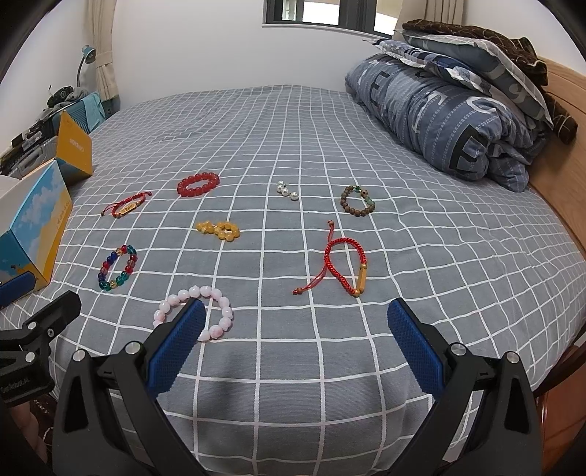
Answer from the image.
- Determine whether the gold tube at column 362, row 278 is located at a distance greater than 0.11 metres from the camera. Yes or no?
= yes
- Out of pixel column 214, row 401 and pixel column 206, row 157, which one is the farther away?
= pixel column 206, row 157
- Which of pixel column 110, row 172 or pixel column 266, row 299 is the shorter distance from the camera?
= pixel column 266, row 299
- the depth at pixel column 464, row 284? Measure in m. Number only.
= 0.222
